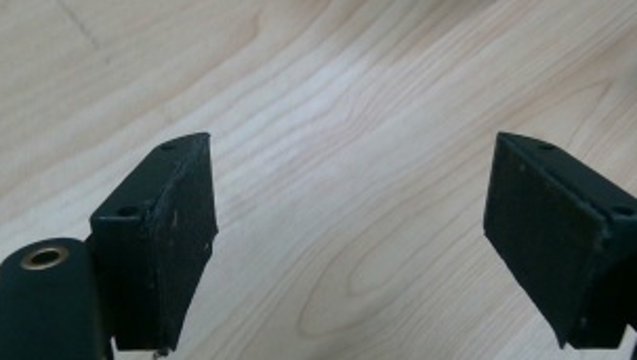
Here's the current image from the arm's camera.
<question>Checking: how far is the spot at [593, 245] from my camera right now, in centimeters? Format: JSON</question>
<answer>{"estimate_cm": 7.4}</answer>
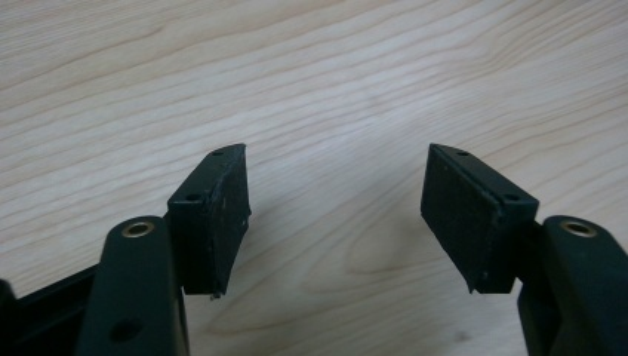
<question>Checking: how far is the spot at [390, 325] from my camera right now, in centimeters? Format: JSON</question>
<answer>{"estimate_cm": 9.7}</answer>
